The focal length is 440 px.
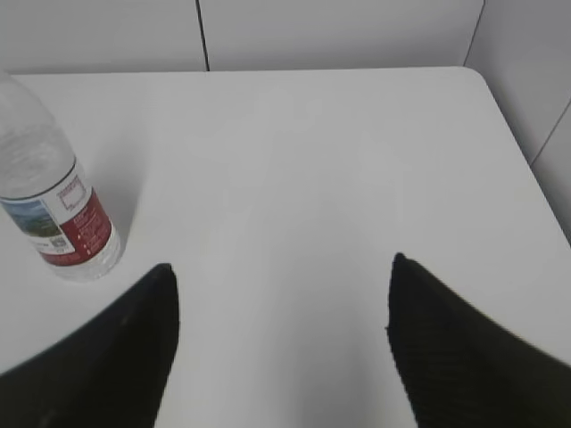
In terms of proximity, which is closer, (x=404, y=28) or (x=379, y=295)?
(x=379, y=295)

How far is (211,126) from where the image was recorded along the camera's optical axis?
54.3 cm

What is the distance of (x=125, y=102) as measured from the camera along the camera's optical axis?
0.571m

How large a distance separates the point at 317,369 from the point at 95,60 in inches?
20.44

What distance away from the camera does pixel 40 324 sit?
1.252 ft

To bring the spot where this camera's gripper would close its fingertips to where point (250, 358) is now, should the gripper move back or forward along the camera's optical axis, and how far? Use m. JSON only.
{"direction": "forward", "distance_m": 0.242}

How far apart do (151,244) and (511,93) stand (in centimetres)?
47.7

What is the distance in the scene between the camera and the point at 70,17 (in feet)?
1.886

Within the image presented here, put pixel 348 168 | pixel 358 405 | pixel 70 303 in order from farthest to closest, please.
pixel 348 168 > pixel 70 303 > pixel 358 405

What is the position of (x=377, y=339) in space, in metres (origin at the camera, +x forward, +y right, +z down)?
(0.374, 0.077, 0.121)

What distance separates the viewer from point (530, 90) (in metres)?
0.528

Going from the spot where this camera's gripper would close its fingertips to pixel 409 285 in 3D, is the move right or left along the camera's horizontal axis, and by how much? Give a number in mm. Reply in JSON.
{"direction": "right", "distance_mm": 30}

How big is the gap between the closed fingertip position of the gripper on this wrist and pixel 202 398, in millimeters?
267

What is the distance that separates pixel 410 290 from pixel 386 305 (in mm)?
306

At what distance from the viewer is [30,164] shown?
30.7 cm

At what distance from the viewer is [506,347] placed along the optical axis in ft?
0.255

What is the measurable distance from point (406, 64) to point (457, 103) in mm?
121

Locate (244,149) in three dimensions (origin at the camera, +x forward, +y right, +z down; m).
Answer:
(0.517, -0.052, -0.057)

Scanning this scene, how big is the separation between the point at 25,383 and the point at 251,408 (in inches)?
11.95

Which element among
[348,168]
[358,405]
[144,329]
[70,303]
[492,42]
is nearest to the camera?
[144,329]

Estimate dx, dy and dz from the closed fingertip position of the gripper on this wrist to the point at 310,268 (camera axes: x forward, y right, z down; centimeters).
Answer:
(29.5, 2.3, 4.2)

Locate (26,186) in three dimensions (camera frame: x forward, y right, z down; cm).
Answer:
(30.7, -18.2, -0.8)

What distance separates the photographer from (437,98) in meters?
0.577

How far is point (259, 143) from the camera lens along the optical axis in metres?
0.524

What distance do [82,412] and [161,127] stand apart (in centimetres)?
50.5

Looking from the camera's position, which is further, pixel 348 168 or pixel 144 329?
pixel 348 168
